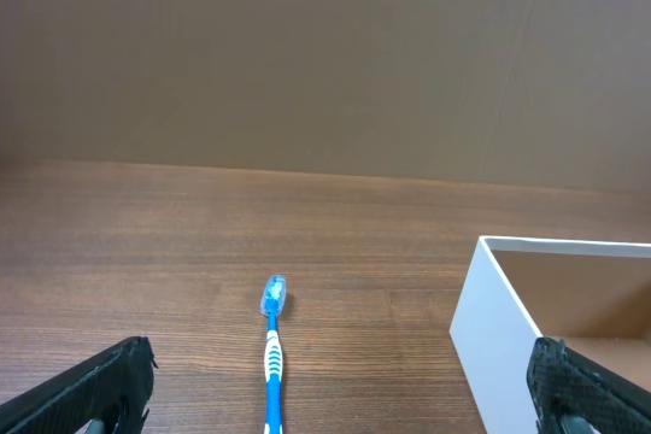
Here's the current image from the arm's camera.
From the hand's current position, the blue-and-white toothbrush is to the left.
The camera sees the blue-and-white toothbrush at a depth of 34cm.
